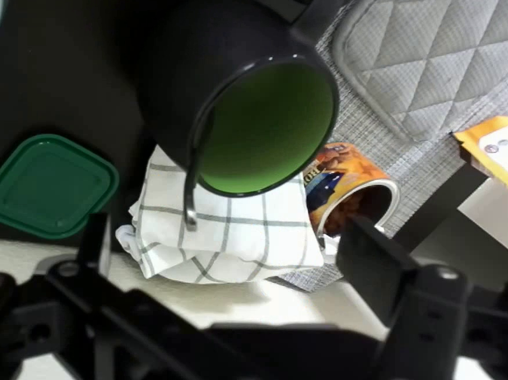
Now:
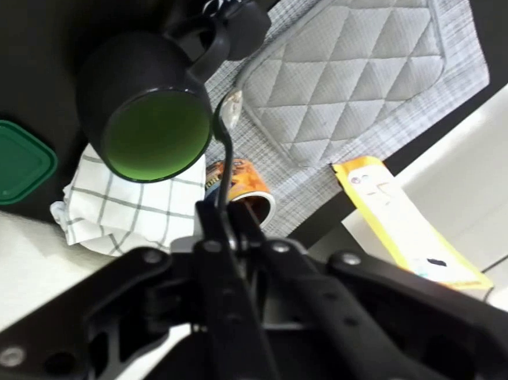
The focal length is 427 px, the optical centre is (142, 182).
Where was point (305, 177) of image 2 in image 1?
[420, 154]
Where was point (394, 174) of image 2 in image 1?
out of view
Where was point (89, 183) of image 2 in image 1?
[162, 198]
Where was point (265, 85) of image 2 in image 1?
[372, 40]
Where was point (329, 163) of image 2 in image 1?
[449, 132]
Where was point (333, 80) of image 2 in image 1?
[460, 19]
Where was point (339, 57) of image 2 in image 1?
out of view
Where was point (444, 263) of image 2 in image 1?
out of view
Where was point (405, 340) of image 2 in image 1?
on the gripper
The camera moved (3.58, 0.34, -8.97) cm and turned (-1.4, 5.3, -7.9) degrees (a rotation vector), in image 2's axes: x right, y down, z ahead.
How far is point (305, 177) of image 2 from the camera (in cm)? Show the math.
Match in image 1: (420, 154)
Lens distortion: small
Corrected for the turn = (420, 154) rotated by (1.4, -5.3, 7.9) degrees = (369, 179)
Parallax in x = 369 − 305 = 64 px
Pixels from centre = 369 − 142 = 227 px
Depth = (focal length × move right − pixels from centre × move ahead) ÷ parallax = (427 × 3.58 − 227 × (-8.97)) ÷ 64 = (1528.66 − (-2036.19)) ÷ 64 = 3564.85 ÷ 64 = 55.7 cm
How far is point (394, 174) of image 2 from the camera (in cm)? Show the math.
Match in image 1: out of view, so can't triangulate
Estimated depth ≈ 61.2 cm
